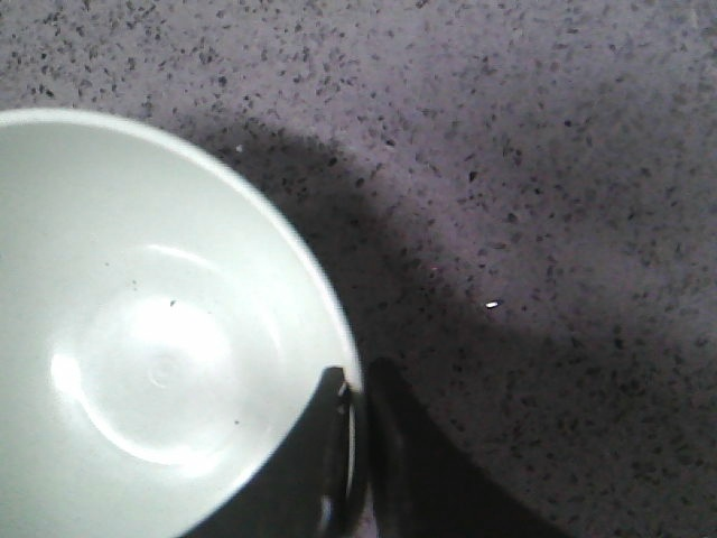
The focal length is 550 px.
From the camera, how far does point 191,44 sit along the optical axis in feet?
0.573

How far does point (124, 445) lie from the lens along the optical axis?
0.164m

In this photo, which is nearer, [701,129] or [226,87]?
[701,129]

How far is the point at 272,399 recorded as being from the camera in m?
0.155

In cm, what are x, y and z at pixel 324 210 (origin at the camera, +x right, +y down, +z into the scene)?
(-0.9, -1.4, 16.6)

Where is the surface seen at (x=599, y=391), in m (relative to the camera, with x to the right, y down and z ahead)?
(0.067, 0.037, 0.153)

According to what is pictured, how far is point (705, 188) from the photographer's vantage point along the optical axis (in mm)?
150

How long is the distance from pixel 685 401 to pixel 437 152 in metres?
0.095

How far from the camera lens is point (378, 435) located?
3.89 inches

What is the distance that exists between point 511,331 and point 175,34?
0.137 meters

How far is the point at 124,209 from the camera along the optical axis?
0.477ft

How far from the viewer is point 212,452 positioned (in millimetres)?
160

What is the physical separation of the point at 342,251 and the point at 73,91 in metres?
0.103

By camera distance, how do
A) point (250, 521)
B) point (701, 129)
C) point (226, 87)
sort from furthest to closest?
point (226, 87)
point (701, 129)
point (250, 521)

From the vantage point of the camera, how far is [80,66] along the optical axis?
7.10 inches

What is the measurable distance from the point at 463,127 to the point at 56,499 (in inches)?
6.13

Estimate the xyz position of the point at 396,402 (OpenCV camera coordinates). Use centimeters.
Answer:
(0.7, 2.5, 9.5)

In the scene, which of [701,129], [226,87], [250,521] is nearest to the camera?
[250,521]

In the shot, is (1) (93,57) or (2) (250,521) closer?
(2) (250,521)

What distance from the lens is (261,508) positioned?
0.067 m

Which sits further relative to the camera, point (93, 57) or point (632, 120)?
point (93, 57)

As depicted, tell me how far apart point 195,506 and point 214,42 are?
0.454 feet
